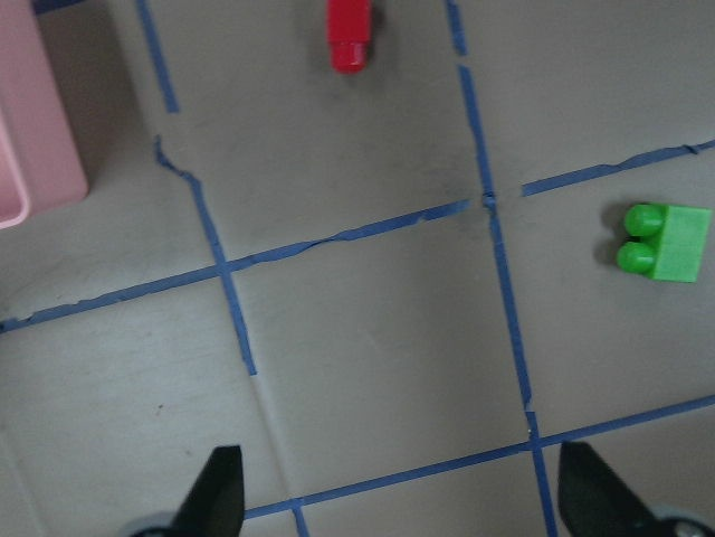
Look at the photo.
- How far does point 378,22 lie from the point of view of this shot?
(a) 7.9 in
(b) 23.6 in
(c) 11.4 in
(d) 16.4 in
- (d)
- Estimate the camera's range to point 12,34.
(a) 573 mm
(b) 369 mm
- (b)
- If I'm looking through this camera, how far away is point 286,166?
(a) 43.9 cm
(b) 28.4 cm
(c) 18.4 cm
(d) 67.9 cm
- (a)
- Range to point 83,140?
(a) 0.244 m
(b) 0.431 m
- (b)
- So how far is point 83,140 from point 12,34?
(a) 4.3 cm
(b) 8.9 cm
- (b)
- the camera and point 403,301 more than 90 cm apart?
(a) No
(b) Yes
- (a)
